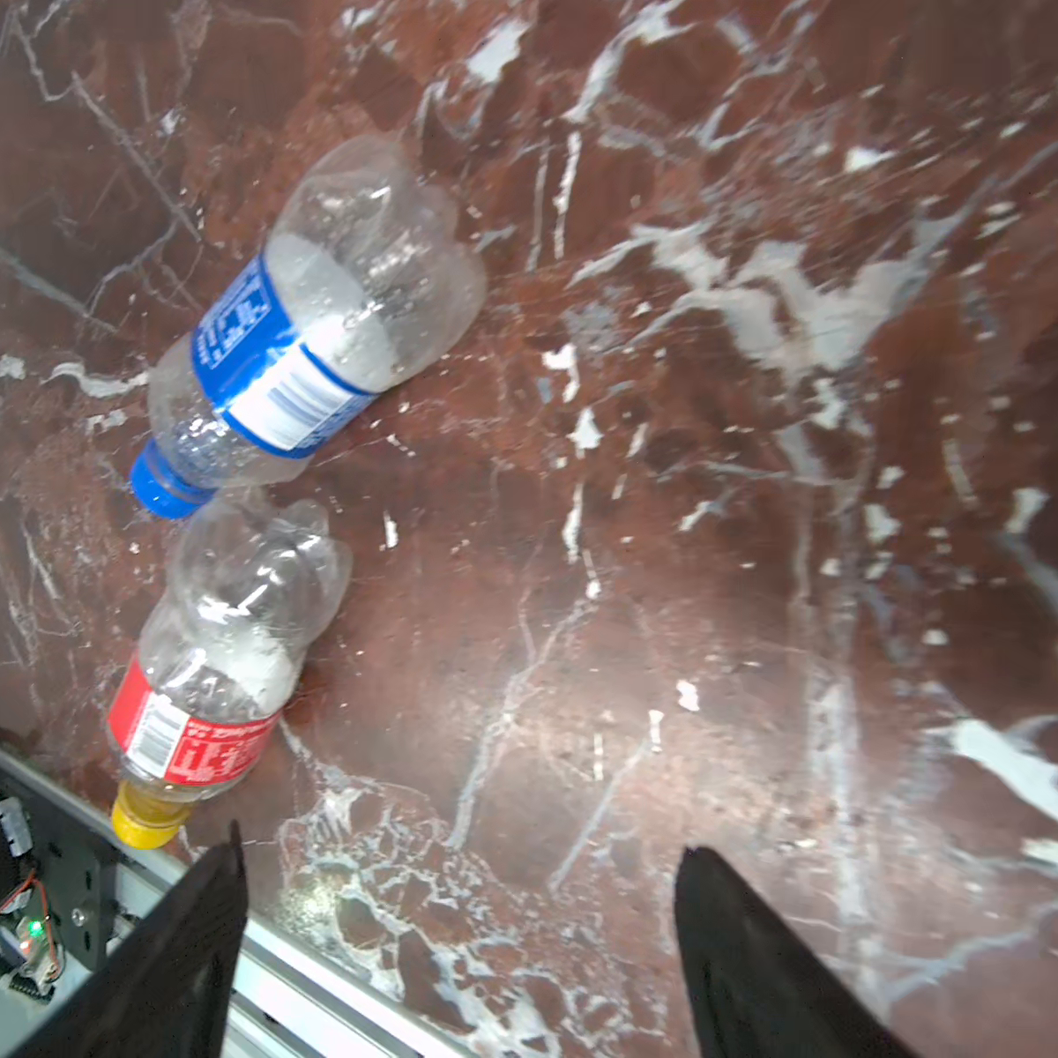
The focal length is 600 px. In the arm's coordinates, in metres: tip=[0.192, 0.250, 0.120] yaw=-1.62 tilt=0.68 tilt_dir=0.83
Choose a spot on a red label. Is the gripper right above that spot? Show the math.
Red label: at (177, 747)
Going straight down, the gripper lands at: (631, 687)
Offset right in the image ≈ -0.146 m
Offset up in the image ≈ -0.028 m
Image right, in the arm's axes = (cos(yaw), sin(yaw)) = (cos(-1.62), sin(-1.62)) = (-0.049, -0.999)
Image up, in the arm's axes = (-sin(yaw), cos(yaw)) = (0.999, -0.049)
Move = offset right × image right + offset up × image up = -0.146 × (-0.049, -0.999) + (-0.028) × (0.999, -0.049) = (-0.021, 0.147) m
Goal = tip + move = (0.192, 0.250) + (-0.021, 0.147) = (0.171, 0.397) m
Distance to move = √((-0.021)² + 0.147²) = 0.148 m
Lined up (within 0.02 m)? 0.148 ≥ 0.02, so no
